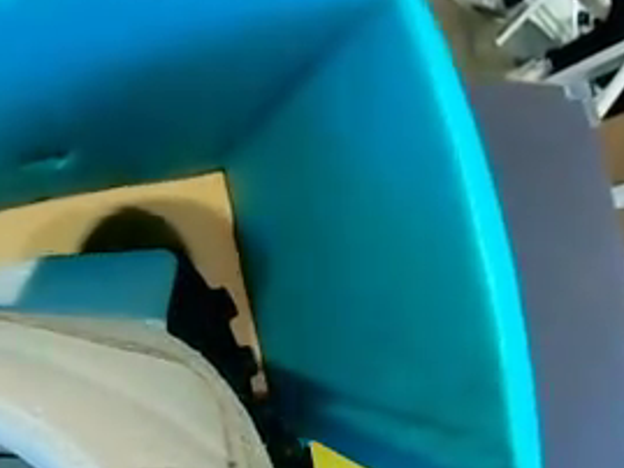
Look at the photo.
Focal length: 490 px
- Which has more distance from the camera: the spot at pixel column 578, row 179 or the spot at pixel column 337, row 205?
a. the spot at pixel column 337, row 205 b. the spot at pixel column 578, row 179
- b
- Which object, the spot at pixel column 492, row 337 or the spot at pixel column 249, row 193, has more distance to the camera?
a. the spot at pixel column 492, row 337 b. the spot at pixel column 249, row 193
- b
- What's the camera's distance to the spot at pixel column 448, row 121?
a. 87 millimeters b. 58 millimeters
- a
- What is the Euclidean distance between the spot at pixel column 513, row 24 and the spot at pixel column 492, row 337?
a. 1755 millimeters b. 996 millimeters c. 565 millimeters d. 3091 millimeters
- a
